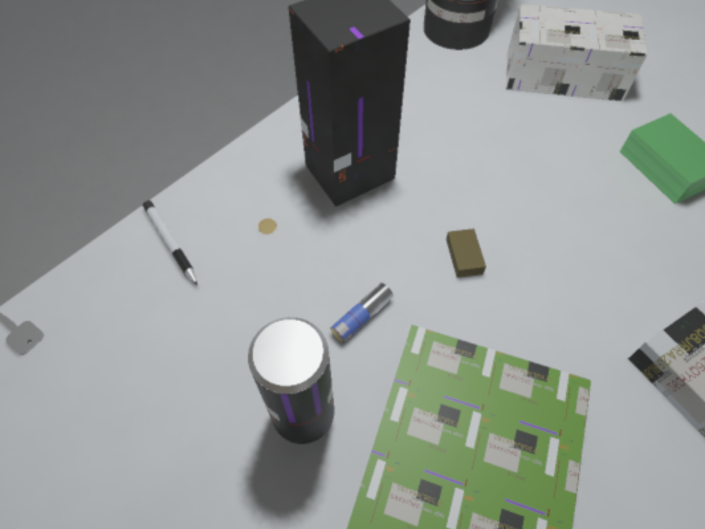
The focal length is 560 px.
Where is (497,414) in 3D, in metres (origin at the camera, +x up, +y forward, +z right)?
(-0.119, 0.453, 0.115)

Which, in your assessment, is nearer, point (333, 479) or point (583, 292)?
point (333, 479)

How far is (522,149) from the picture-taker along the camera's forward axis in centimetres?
63.2

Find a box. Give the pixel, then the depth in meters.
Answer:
(350, 86), 0.465 meters

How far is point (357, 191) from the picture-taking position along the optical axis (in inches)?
23.20

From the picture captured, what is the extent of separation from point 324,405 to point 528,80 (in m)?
0.468

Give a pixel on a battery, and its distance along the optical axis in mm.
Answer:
(362,312), 507 mm

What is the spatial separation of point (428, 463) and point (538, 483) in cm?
8.1

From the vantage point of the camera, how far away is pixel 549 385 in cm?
46.6

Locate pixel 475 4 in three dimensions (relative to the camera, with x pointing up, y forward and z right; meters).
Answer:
(0.308, 0.667, 0.145)

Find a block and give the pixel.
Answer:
[673,158]

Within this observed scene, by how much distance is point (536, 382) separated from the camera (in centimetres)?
46.7

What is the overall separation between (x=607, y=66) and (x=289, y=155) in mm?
368

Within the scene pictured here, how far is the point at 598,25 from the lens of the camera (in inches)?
25.08

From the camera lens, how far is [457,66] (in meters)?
0.704

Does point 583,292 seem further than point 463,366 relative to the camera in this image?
Yes

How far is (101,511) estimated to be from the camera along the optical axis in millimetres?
437

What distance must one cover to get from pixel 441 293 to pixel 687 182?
0.888ft

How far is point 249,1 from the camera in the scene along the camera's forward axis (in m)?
2.308
